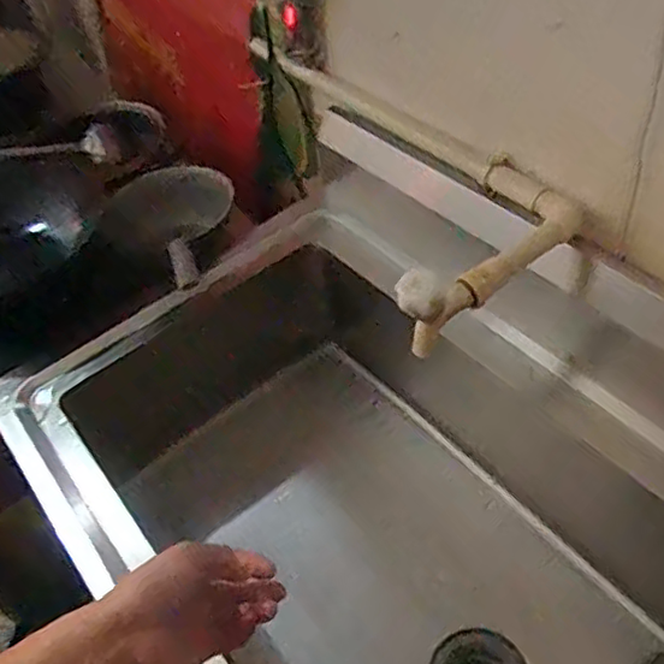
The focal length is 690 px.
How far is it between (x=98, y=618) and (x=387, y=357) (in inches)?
29.20

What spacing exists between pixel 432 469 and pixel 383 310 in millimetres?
266

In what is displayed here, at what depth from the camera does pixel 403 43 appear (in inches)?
48.75

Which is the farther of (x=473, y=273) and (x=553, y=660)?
(x=553, y=660)

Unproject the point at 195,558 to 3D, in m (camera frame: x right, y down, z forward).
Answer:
(-0.090, 0.149, 0.455)

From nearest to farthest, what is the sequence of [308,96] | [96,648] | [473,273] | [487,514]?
1. [96,648]
2. [473,273]
3. [487,514]
4. [308,96]

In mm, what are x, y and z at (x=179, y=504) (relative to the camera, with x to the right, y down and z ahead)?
(-237, 269, 1074)

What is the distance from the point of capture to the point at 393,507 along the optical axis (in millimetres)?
1040

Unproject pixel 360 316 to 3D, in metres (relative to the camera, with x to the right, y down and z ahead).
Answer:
(0.046, -0.025, 1.129)

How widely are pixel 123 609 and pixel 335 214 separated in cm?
83.4

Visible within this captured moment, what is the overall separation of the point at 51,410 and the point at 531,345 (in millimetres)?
648

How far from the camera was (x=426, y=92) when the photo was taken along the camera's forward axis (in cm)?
116.4

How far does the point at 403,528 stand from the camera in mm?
1032

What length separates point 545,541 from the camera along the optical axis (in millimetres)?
954

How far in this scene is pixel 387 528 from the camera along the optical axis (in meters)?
1.035

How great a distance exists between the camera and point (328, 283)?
3.558 feet

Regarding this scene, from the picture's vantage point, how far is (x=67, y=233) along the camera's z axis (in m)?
0.985

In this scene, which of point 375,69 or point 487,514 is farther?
point 375,69

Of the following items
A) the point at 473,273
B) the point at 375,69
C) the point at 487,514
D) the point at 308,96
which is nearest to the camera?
the point at 473,273

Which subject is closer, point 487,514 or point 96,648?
point 96,648

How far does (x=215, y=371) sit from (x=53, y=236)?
0.973 feet

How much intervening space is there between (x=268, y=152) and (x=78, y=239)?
13.80 inches

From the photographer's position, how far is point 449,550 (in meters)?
1.012
